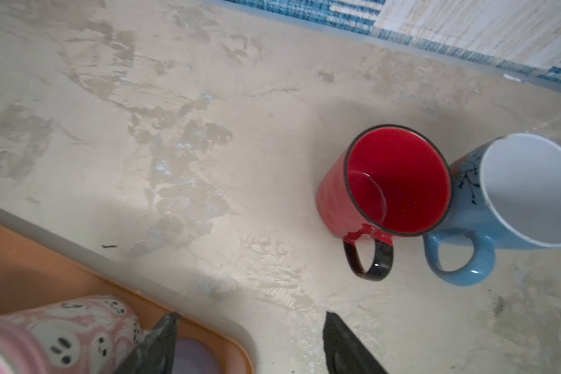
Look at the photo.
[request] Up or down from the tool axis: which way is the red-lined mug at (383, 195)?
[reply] Move down.
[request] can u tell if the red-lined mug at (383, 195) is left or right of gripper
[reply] Looks like right.
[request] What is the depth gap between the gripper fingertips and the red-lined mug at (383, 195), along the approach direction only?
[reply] 17.2 centimetres more.
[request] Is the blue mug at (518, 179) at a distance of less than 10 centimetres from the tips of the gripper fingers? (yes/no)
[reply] no
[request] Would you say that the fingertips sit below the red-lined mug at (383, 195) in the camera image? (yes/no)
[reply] Yes.
